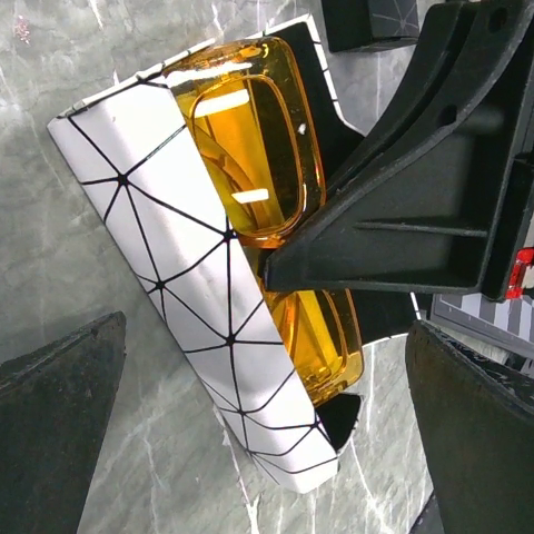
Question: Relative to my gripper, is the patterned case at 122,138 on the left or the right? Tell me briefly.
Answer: Should be left.

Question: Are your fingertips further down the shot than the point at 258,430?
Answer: No.

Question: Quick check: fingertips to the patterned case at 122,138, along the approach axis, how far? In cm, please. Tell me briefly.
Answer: The patterned case at 122,138 is 3.1 cm ahead.

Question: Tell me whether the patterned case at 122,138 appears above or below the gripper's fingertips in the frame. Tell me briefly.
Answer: In the frame, the patterned case at 122,138 is above the gripper's fingertips.

